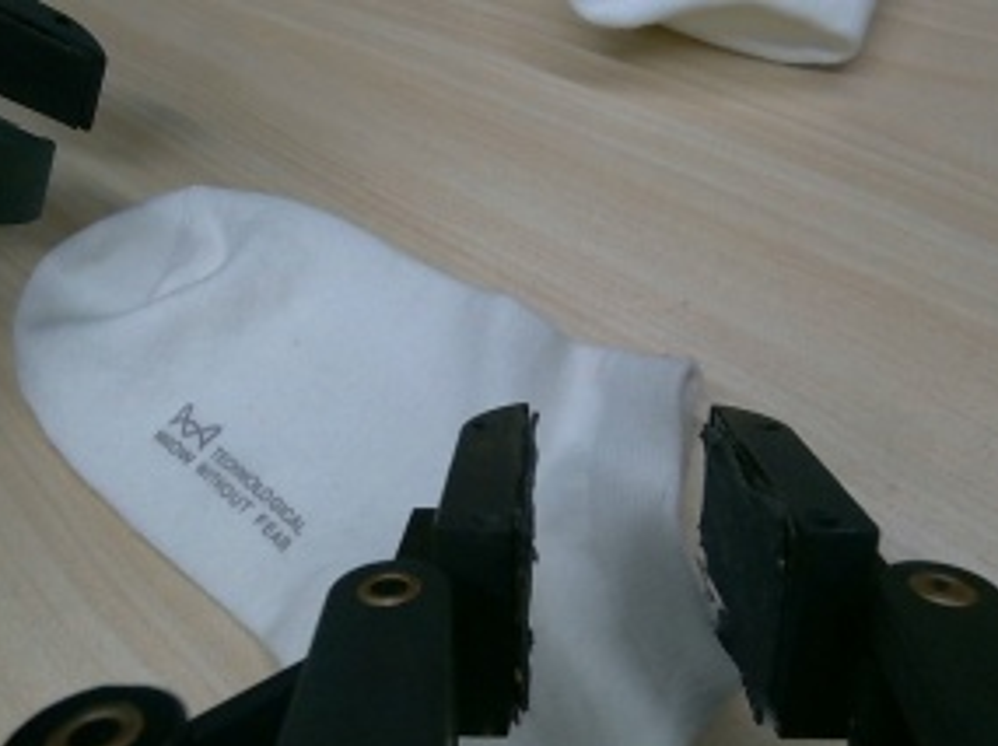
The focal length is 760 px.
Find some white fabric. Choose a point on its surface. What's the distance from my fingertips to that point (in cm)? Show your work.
Where the fingertips would meet: at (612, 464), depth ≈ 11.2 cm
White fabric: at (236, 330), depth ≈ 17.2 cm
Forward = object depth − fingertip depth = 17.2 − 11.2 = 6.0 cm
Right of the fingertips ≈ -8.0 cm
Down from the fingertips ≈ -2.7 cm
Straight-line distance = √(forward² + right² + down²) = √(6.0² + (-8.0)² + (-2.7)²) = 10.4 cm
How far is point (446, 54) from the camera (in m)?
0.21
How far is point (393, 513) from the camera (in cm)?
14.4
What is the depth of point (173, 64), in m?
0.23
